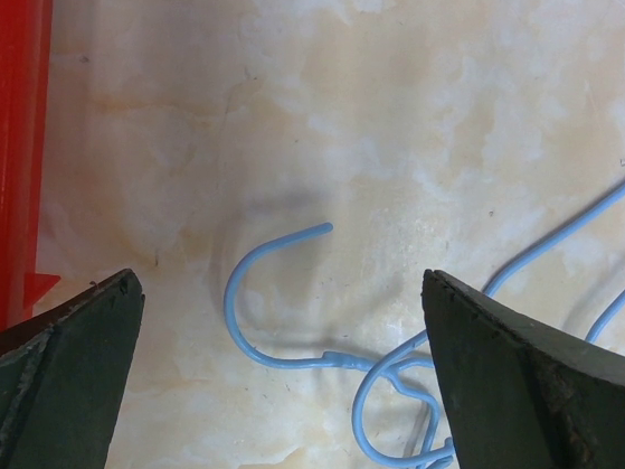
Find the depth of pixel (x=148, y=110). Answer in cm. Just the number.
17.3
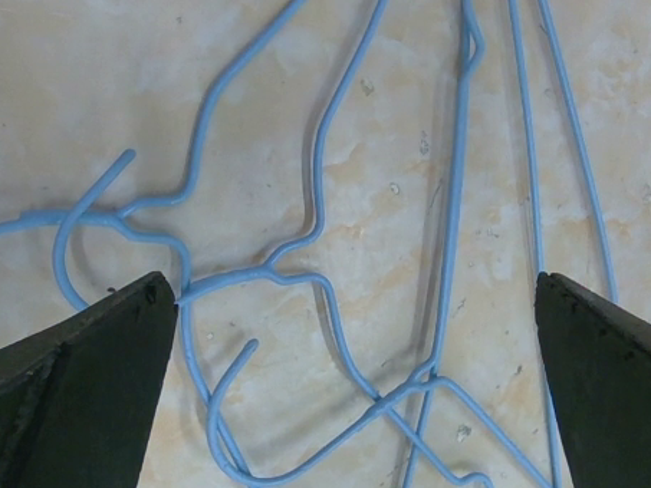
Find the depth of pixel (x=620, y=343). Answer in cm. Just the number.
10.2
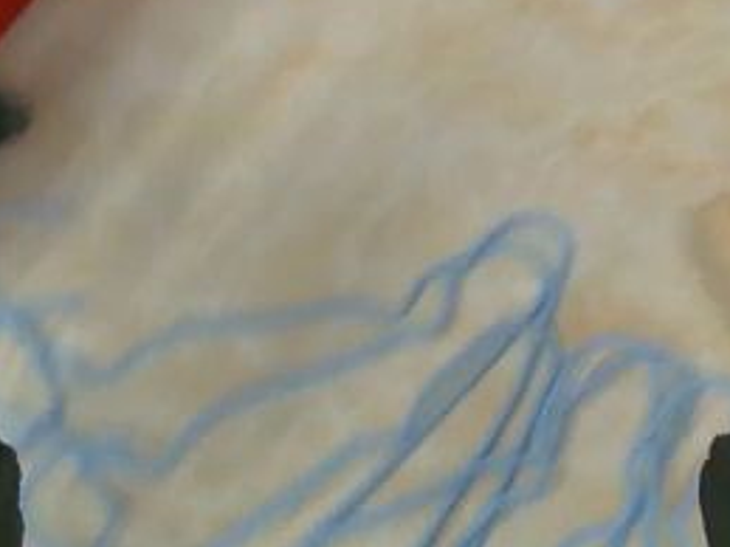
Find the depth of pixel (x=74, y=511). Answer in cm. Just the number.
53.9
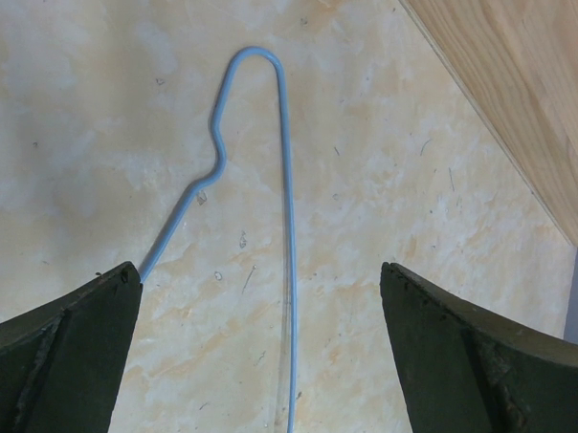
Find the depth of pixel (x=360, y=210). Answer in cm. Just the number.
30.7
